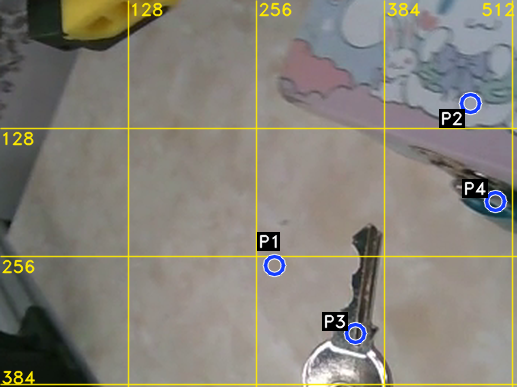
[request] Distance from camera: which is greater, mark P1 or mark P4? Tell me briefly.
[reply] Mark P1 is deeper.
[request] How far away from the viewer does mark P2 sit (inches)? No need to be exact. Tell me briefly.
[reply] It's about 7 inches away.
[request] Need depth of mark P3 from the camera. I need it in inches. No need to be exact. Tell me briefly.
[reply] The camera is 3 inches from mark P3.
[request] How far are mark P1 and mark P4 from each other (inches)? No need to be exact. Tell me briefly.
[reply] Estimated: 6 inches.
